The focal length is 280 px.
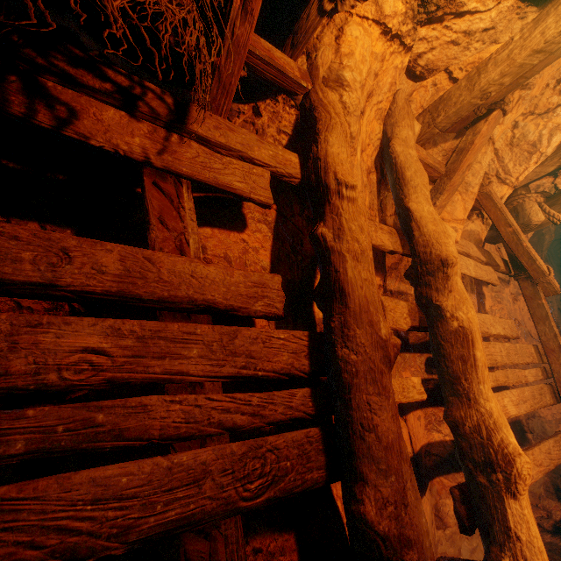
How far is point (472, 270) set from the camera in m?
3.36

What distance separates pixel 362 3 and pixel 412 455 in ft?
12.6

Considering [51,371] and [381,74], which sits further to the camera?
[381,74]

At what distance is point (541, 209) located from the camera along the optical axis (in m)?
3.90

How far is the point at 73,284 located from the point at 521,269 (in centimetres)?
511

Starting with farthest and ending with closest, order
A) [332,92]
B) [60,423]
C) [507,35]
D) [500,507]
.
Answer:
[507,35], [332,92], [500,507], [60,423]

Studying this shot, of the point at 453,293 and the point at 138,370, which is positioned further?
the point at 453,293

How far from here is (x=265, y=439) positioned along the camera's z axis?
4.07ft

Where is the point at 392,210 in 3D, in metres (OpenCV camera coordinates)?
(1.23, -0.77, 3.08)

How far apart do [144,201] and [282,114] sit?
4.47ft

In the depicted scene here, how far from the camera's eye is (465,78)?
261cm

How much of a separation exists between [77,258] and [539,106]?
4.63m

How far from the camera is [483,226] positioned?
385 cm

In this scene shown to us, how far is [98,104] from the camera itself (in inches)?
50.9

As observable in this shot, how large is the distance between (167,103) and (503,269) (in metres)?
4.68

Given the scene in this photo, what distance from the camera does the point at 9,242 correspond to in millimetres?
946

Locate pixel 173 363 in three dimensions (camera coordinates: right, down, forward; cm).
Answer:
(-43, 33, 113)

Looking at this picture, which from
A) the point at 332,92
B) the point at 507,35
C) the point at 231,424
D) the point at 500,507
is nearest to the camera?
the point at 231,424

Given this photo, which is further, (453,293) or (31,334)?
(453,293)

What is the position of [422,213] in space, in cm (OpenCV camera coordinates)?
(123, -58, 243)

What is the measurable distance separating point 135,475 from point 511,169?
486 centimetres

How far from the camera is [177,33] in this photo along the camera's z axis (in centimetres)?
210

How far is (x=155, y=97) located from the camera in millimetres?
1489
